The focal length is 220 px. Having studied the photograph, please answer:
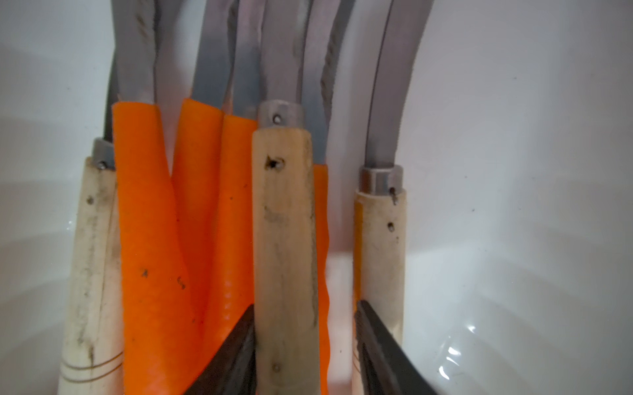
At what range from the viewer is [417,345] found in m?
0.127

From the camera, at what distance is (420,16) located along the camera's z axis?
81 millimetres

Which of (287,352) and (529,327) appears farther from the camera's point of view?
(529,327)

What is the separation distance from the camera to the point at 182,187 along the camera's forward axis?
82 mm

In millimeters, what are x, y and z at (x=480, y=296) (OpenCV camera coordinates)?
(90, 52, 117)

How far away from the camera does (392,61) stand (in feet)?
0.272

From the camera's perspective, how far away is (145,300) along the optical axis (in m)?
0.074

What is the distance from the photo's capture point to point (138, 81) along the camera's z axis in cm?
7.7

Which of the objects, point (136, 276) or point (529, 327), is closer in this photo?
point (136, 276)

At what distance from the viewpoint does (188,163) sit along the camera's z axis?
0.270ft

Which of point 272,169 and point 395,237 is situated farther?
point 395,237

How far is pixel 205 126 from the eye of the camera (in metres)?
0.083

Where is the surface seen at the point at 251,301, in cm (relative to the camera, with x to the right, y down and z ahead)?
(-2.2, 3.9, 8.3)

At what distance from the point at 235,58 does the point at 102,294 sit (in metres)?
0.100

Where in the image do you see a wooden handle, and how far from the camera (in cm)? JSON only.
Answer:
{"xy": [284, 222], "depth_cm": 6.7}

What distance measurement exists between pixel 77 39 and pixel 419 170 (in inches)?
5.76

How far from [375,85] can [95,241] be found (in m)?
0.119

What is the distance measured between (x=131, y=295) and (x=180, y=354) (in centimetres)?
2.6
